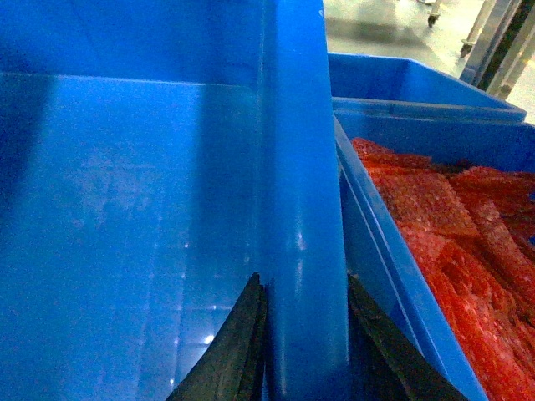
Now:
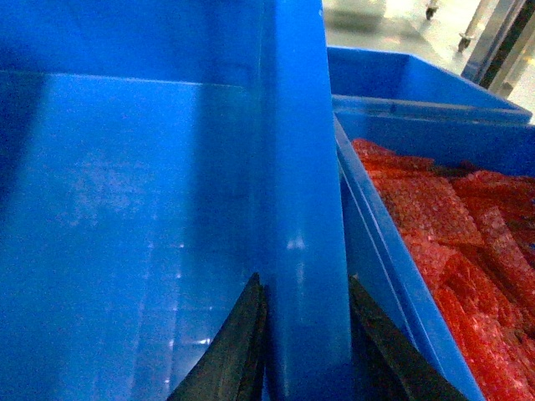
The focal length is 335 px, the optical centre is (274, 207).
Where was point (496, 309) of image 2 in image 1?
[489, 293]
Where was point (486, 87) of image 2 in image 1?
[484, 89]
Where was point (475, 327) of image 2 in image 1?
[466, 307]
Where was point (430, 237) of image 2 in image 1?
[426, 229]
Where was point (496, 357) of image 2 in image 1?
[485, 333]
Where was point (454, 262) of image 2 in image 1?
[449, 251]
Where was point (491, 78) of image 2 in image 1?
[489, 80]
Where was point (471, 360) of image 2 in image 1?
[462, 336]
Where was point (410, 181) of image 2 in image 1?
[408, 177]
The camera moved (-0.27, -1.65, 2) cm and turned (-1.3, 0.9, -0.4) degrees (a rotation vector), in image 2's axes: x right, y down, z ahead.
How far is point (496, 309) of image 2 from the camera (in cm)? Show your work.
In image 1: (489, 293)
Lens distortion: small
Without the rotation = (489, 293) rotated by (1.3, -0.9, 0.4) degrees = (480, 286)
Disparity in y = 286 - 309 = -23 px
Pixels from centre = 286 - 207 = 79 px
Depth = (focal length * move down - pixels from centre * move ahead) / disparity = (335 * (-1.65) - 79 * 2) / (-23) = (-552.75 - 158) / (-23) = -710.75 / (-23) = 30.9 cm
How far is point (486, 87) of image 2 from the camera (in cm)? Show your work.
In image 1: (484, 89)
Lens distortion: small
Without the rotation = (484, 89) rotated by (1.3, -0.9, 0.4) degrees = (479, 83)
Disparity in x = 479 - 486 = -7 px, too small to triangulate
Estimated depth ~ 74.9 cm
